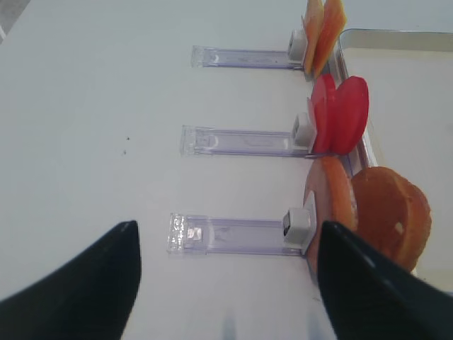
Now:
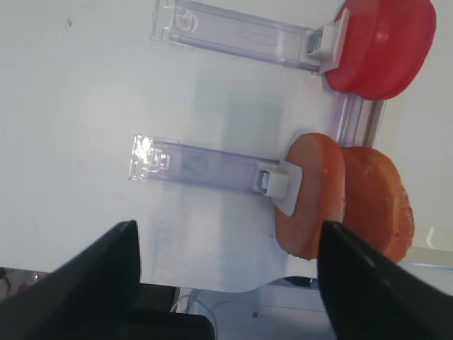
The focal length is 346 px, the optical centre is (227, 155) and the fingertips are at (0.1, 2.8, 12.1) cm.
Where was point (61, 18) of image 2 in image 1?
[119, 151]
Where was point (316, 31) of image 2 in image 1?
[295, 121]
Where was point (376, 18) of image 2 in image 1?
[326, 97]
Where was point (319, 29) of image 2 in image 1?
[296, 117]
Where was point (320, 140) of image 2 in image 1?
[322, 164]
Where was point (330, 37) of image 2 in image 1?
[305, 118]
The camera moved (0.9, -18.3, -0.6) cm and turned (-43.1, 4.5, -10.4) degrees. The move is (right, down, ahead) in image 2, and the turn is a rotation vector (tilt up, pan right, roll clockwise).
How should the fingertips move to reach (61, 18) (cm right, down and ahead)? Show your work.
Same point in image 1: (119, 151)
Lens distortion: small
With the camera's turn undone = (119, 151) rotated by (43.1, -4.5, 10.4) degrees = (69, -221)
Disparity in y = -221 - 18 = -239 px
Pixels from centre = -221 - 155 = -376 px
Depth = (focal length * move down - pixels from centre * move ahead) / disparity = (346 * (-18.3) - (-376) * (-0.6)) / (-239) = (-6331.8 - 225.6) / (-239) = -6557.4 / (-239) = 27.4 cm
Right of the camera ~ -13.0 cm
Down from the camera ~ -10.7 cm
From the fingertips = (right, down, depth) - fingertips = (-13.0, -10.7, 27.4) - (0.1, 2.8, 12.1) = (-13.1, -13.5, 15.3) cm
Between the fingers? no
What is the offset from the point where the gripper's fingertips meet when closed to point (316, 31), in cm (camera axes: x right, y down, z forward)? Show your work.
Same point in image 1: (295, 121)
Lens distortion: small
With the camera's turn undone = (295, 121) rotated by (43.1, -4.5, 10.4) degrees = (330, -211)
Disparity in y = -211 - 31 = -242 px
Pixels from centre = -211 - 155 = -366 px
Depth = (focal length * move down - pixels from centre * move ahead) / disparity = (346 * (-18.3) - (-366) * (-0.6)) / (-242) = (-6331.8 - 219.6) / (-242) = -6551.4 / (-242) = 27.1 cm
Right of the camera = (x - centre x) * depth / focal length = (316 - 227) * 27.1 / 346 = 7.0 cm
Down from the camera = (y - centre y) * depth / focal length = (31 - 155) * 27.1 / 346 = -9.7 cm
From the fingertips = (right, down, depth) - fingertips = (7.0, -9.7, 27.1) - (0.1, 2.8, 12.1) = (6.9, -12.5, 15.0) cm
Between the fingers? no
